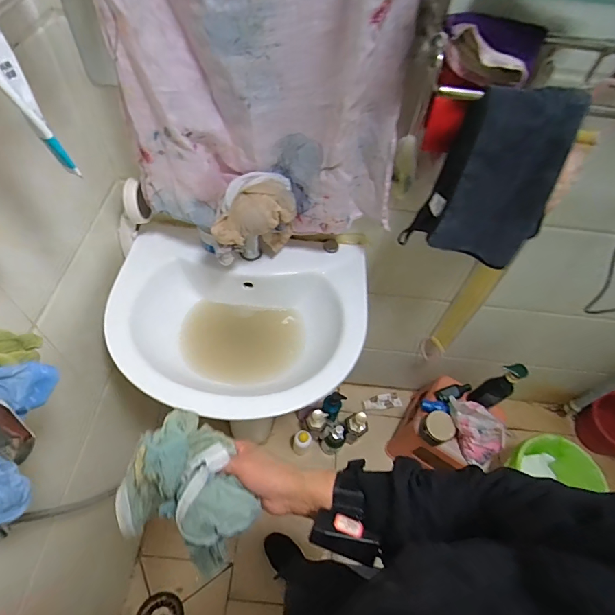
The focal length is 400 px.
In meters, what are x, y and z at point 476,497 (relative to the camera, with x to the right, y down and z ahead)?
(0.163, 0.183, 0.385)

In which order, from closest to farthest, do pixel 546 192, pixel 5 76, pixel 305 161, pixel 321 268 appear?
pixel 5 76
pixel 546 192
pixel 305 161
pixel 321 268

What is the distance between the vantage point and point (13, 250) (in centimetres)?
57.3

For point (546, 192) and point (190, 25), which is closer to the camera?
point (190, 25)

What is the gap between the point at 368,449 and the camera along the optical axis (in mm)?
1468

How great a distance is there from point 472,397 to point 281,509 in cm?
97.4

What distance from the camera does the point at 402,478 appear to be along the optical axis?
430 millimetres

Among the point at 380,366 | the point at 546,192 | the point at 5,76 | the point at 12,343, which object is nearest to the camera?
the point at 5,76

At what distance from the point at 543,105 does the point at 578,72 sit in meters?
0.174

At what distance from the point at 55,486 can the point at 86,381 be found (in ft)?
0.655

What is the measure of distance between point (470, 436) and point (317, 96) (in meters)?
0.968

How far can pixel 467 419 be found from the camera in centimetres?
111.7

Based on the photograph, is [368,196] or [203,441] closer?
[203,441]

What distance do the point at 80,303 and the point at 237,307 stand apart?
320 mm

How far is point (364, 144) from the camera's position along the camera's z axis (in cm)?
73.6

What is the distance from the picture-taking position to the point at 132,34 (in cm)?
55.0

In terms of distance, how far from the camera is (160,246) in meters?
0.903

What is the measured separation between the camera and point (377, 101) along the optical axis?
668mm

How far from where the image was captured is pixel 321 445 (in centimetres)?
144.8

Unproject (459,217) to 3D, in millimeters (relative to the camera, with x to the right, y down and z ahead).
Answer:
(259, -152, 678)

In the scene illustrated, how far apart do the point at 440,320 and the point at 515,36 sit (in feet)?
2.616

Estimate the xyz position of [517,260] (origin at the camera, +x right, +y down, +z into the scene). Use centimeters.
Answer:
(64.8, -14.5, 122.7)

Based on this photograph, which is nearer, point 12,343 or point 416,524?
point 416,524
